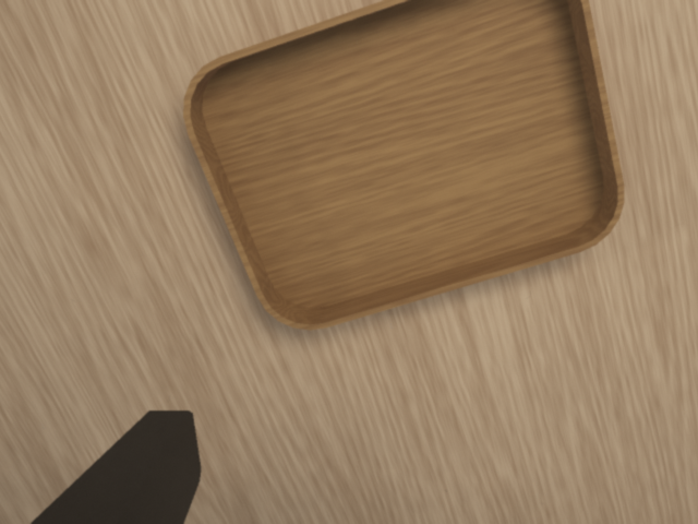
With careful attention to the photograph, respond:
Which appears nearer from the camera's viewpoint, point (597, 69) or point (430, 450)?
point (597, 69)

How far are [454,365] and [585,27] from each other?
0.158m

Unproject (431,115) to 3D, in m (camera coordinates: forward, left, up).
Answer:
(0.256, -0.034, 0.060)

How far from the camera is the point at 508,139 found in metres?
0.258

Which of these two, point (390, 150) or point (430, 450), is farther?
point (430, 450)

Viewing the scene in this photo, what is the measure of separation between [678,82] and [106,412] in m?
0.300

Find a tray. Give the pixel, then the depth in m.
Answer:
(408, 152), 0.262 m

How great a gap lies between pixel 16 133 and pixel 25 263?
0.189ft

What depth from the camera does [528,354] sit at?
29.6 cm

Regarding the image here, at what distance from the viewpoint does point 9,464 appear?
1.080ft

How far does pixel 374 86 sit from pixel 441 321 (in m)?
0.110

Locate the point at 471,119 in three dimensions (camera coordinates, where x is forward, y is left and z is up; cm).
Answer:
(25.6, -5.0, 5.8)

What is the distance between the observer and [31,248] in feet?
0.944

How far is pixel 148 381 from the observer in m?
0.309

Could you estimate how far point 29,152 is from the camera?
273mm

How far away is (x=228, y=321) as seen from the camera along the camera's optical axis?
0.296 m

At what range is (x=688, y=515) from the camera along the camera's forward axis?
0.325m
